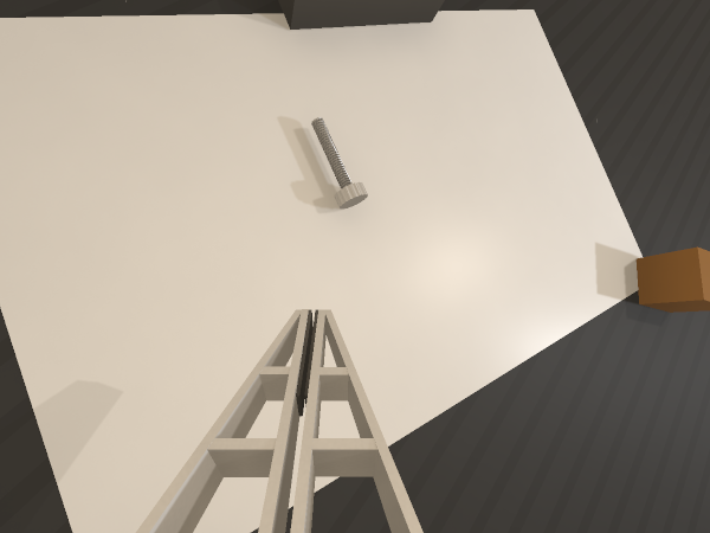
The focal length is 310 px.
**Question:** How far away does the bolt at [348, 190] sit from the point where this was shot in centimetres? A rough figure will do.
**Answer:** roughly 18 centimeters

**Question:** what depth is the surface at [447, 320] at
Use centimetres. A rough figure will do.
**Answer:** roughly 21 centimeters

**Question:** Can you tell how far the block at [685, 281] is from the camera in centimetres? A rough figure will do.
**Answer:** roughly 25 centimeters

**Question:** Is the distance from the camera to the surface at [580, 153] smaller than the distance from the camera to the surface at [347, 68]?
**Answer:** no

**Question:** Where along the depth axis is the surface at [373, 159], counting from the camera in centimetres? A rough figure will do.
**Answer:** roughly 21 centimeters

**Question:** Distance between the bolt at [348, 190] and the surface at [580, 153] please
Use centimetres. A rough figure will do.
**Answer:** roughly 24 centimeters

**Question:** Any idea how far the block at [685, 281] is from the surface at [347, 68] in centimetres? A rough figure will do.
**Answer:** roughly 31 centimeters

